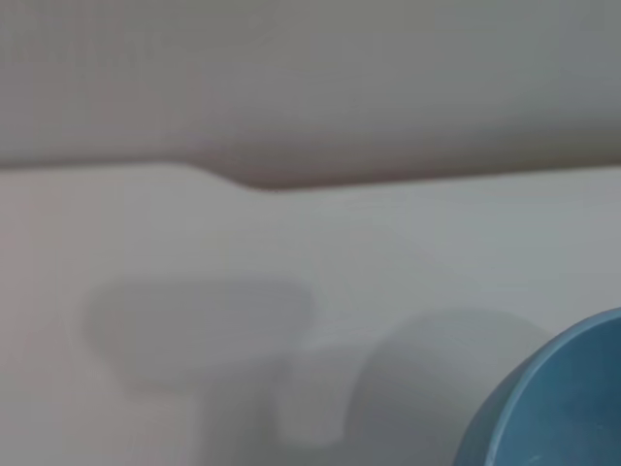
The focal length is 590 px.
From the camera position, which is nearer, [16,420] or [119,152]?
[16,420]

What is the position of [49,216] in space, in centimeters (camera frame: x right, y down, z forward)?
(-13.5, -1.0, 31.7)

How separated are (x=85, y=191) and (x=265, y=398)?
0.153 m

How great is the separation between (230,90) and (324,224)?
90 millimetres

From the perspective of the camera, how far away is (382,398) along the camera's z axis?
0.281 m

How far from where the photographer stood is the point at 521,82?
14.02 inches

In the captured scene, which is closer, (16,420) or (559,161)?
(16,420)

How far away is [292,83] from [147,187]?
0.329 ft

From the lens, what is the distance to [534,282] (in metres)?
0.328

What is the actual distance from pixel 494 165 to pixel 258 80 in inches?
7.57

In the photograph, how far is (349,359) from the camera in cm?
28.9

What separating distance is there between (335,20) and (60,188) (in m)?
0.173

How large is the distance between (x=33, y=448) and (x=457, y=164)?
30.9cm

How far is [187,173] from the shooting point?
0.345 metres

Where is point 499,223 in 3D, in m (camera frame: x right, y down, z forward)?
(0.114, -0.007, 0.349)

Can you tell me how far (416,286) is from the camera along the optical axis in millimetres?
318

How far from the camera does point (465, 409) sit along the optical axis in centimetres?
28.4

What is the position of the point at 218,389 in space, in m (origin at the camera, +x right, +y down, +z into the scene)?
(-0.039, 0.071, 0.272)

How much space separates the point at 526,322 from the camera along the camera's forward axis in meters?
0.313

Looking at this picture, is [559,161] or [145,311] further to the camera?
[559,161]

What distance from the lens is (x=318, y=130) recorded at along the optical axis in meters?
0.365
